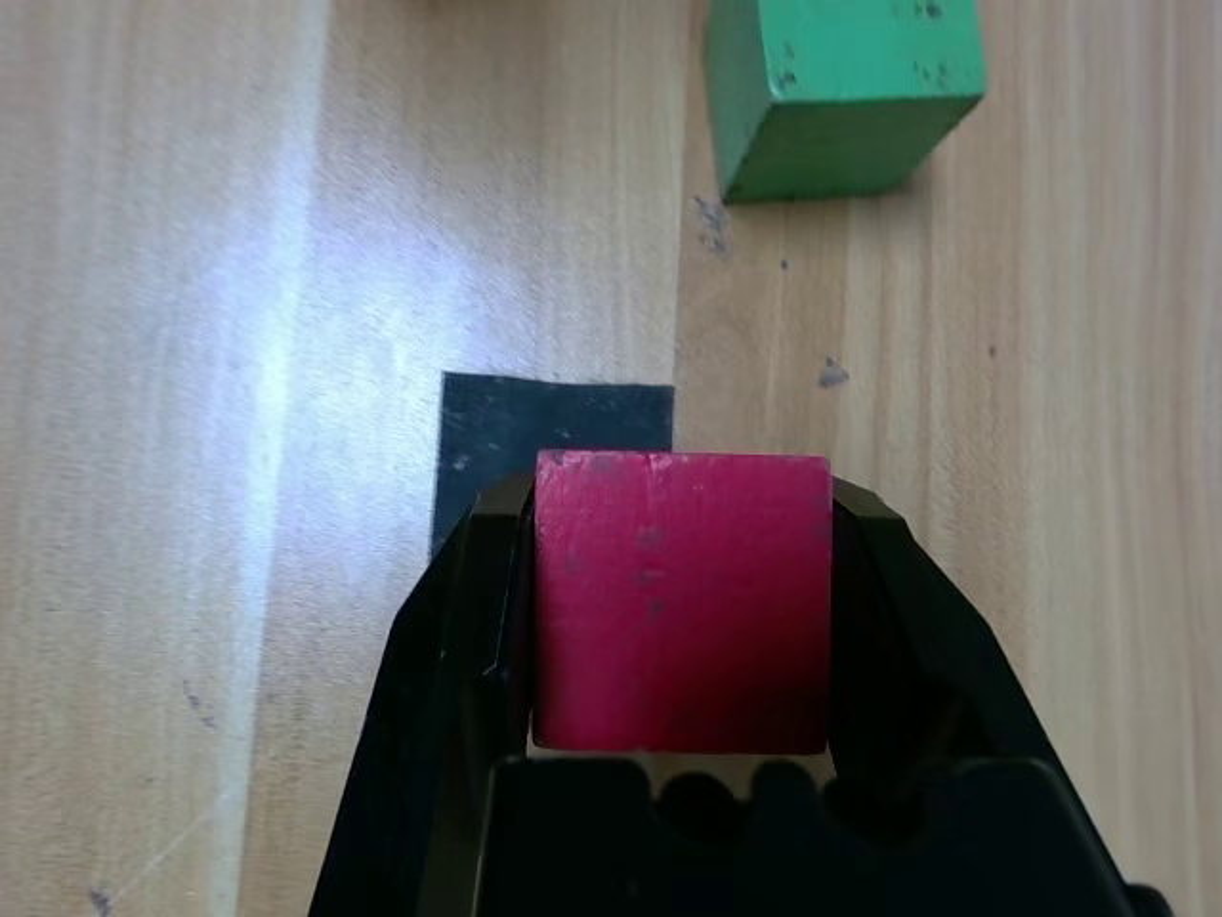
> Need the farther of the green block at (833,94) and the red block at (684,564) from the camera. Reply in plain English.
The green block sits farther back.
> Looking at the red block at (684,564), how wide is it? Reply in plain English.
About 4.0 centimeters across.
